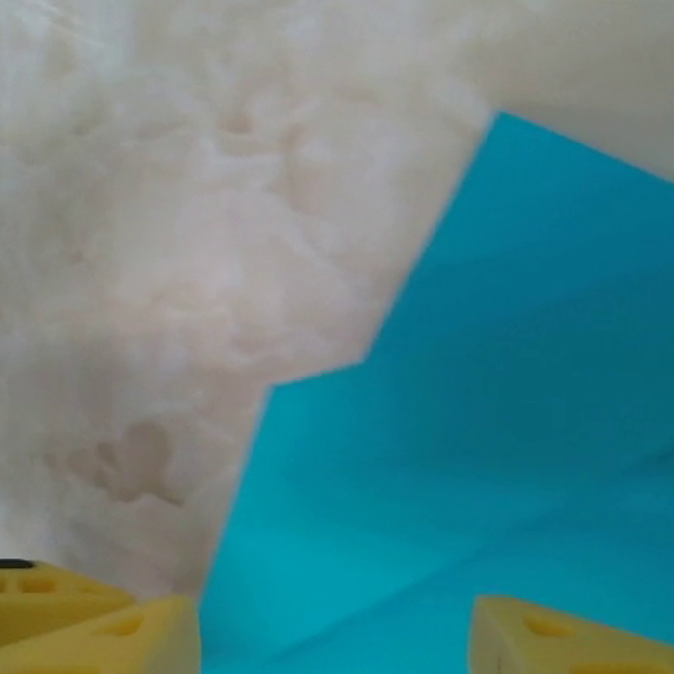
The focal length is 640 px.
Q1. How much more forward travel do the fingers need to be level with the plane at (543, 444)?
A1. roughly 1.6 inches

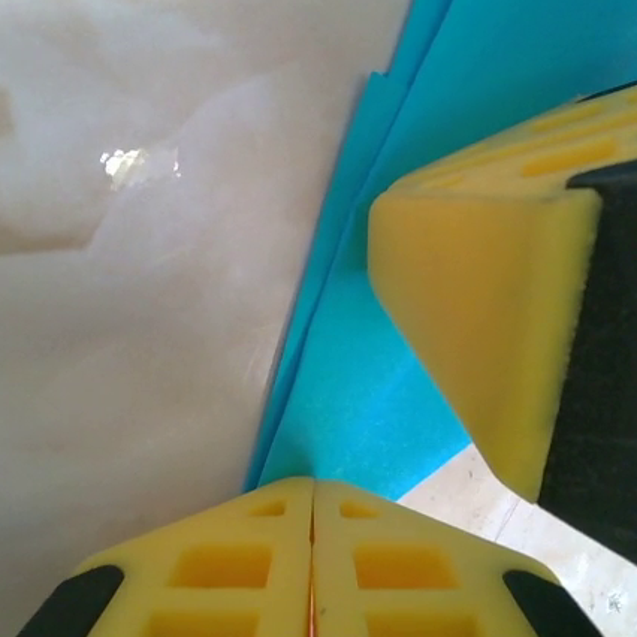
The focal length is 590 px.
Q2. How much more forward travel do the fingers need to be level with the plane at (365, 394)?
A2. roughly 0.4 inches

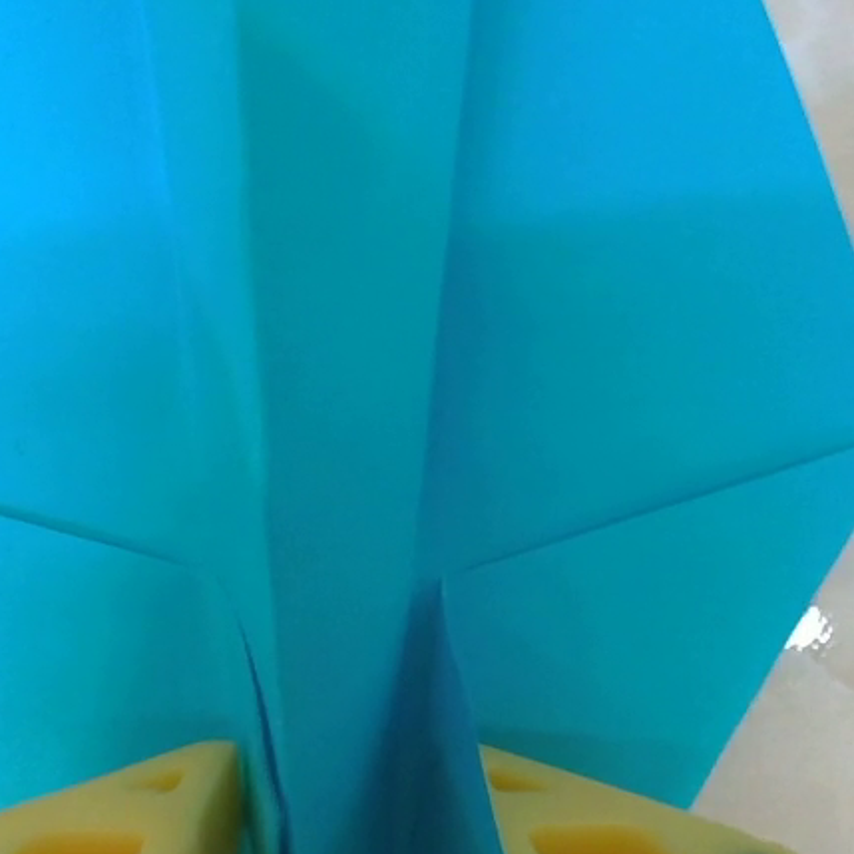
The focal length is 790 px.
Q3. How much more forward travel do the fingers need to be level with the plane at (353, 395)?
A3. roughly 0.6 inches

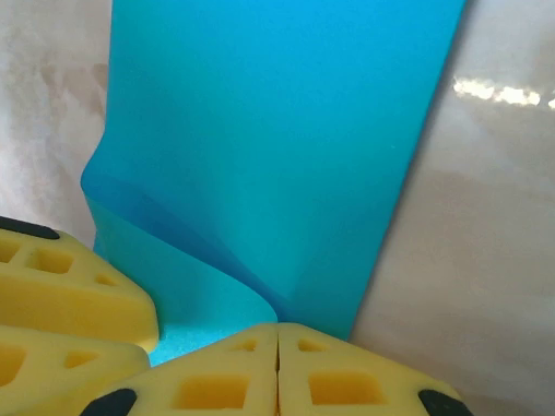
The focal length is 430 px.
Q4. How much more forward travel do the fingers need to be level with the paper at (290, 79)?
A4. roughly 0.6 inches

